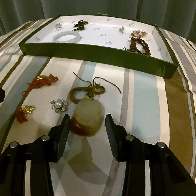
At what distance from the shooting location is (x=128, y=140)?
0.077m

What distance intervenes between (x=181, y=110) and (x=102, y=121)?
128 millimetres

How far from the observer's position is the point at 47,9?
0.527 meters

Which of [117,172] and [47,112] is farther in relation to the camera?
[47,112]

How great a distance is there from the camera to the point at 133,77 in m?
0.169

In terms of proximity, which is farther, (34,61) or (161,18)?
(161,18)

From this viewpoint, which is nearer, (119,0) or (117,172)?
(117,172)

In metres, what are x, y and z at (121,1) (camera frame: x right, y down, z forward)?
(0.154, -0.558, 0.441)

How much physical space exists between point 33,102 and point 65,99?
49 millimetres

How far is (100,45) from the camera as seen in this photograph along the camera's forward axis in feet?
0.717

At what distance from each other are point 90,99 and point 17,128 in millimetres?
112

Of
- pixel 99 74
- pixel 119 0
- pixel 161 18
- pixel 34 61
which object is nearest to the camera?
pixel 99 74

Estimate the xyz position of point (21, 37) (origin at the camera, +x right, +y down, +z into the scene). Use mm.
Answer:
(-275, -217, 275)

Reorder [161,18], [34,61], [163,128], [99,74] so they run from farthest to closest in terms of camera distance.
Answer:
1. [161,18]
2. [34,61]
3. [99,74]
4. [163,128]

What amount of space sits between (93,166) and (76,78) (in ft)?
0.409

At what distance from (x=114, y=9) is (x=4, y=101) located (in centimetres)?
70.7

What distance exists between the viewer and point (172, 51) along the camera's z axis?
16.6 centimetres

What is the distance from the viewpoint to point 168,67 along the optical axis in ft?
0.488

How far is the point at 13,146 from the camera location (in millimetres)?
58

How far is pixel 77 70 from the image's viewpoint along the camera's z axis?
175 mm

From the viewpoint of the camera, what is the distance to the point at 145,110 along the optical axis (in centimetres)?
13.8

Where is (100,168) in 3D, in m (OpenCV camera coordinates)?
(0.005, 0.076, 0.100)

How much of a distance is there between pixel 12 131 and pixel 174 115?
0.236 metres
